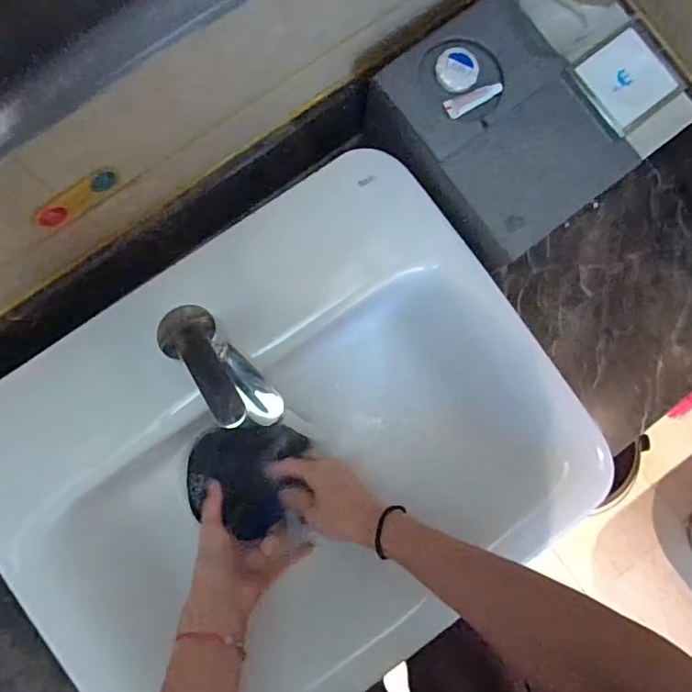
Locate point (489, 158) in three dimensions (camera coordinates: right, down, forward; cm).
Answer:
(14.1, -18.4, 50.4)

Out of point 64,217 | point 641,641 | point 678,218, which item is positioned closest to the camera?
point 641,641

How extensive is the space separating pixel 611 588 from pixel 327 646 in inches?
38.29

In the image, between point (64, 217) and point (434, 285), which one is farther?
point (434, 285)

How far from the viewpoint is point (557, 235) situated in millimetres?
631

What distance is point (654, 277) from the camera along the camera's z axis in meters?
0.63

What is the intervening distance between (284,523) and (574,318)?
42.3cm

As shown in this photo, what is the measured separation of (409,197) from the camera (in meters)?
0.53

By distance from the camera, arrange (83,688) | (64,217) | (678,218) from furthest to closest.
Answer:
(678,218), (83,688), (64,217)

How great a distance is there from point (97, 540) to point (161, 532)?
0.221 feet

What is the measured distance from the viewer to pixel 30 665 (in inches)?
22.03

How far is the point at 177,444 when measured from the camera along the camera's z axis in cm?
58.5

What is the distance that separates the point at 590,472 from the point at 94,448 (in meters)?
0.50

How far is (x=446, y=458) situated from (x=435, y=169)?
313 mm

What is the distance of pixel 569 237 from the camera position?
629 millimetres

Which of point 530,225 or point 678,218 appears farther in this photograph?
point 678,218

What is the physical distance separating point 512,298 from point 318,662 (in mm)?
452

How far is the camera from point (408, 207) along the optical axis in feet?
1.75

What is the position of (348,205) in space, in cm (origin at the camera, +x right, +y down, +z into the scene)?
(0.2, -14.7, 53.5)

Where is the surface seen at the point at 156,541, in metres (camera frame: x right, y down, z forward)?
(-0.207, 0.214, 0.561)

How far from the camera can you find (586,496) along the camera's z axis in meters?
0.52

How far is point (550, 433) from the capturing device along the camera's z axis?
20.86 inches

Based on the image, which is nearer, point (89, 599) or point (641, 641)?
point (641, 641)
